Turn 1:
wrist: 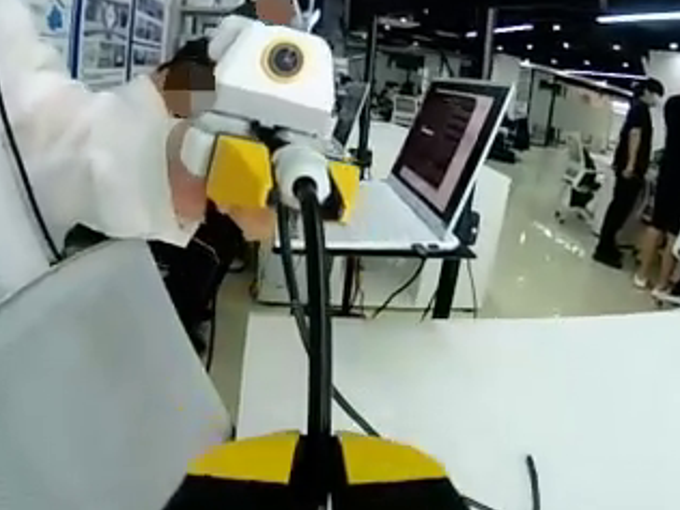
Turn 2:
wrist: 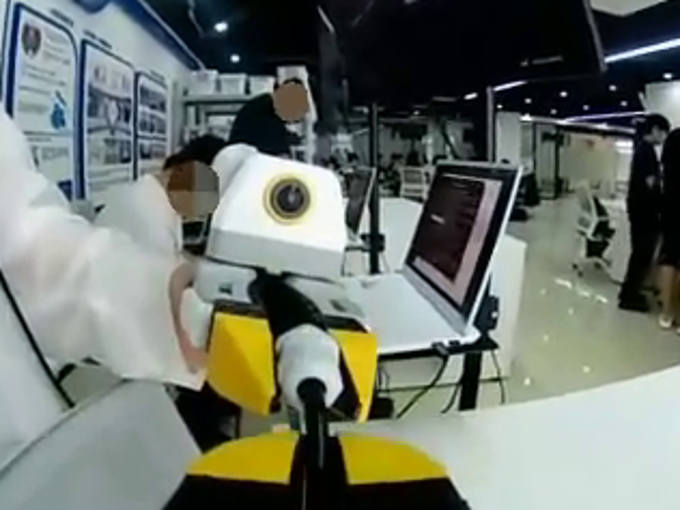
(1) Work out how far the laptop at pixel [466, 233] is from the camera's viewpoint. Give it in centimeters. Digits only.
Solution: 68.4
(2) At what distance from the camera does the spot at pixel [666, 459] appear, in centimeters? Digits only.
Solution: 47.6
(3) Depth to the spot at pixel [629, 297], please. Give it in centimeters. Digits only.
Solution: 317.1
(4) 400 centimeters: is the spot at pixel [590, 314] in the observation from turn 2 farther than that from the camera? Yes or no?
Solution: no
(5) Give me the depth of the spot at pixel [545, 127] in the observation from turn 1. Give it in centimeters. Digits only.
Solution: 487.3
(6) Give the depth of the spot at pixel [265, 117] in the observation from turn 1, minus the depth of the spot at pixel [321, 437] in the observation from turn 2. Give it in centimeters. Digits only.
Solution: 12.3
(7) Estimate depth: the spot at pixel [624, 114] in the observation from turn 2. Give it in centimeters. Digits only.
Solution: 475.1
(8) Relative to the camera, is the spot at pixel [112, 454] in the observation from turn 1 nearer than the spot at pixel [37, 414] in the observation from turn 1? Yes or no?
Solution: no
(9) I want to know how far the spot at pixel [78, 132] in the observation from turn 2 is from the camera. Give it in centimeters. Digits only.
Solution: 220.0
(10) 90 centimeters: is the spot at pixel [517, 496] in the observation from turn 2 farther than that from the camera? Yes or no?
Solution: no
